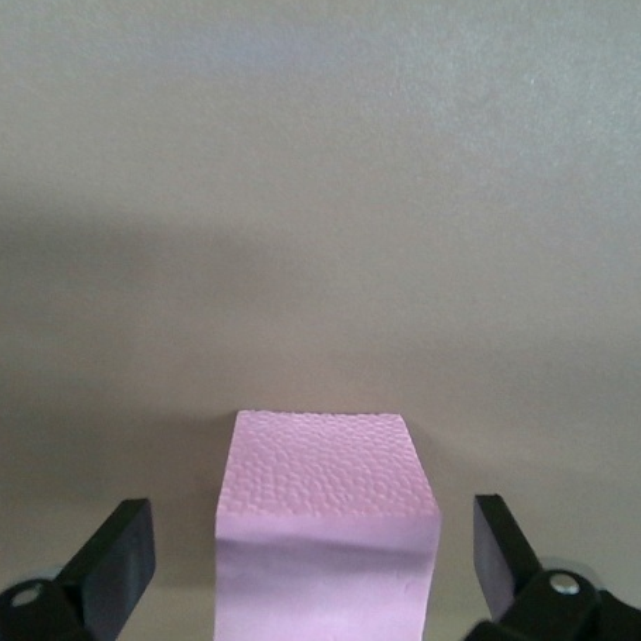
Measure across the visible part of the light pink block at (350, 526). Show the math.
True span ≈ 5.7 cm
Edge pixels: (216, 525), (438, 528)
Apparent span = √((438 - 216)² + (528 - 525)²) = 222 px
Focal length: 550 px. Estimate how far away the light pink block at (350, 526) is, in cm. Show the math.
Distance from the camera = focal length · true span / apparent span = 550 · 5.7 / 222 = 14.1 cm
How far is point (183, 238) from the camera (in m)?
0.175
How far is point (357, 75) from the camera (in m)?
0.169
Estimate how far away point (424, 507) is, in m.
0.143
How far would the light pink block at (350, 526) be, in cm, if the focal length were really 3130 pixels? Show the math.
Distance from the camera = focal length · true span / apparent span = 3130 · 5.7 / 222 = 80.4 cm
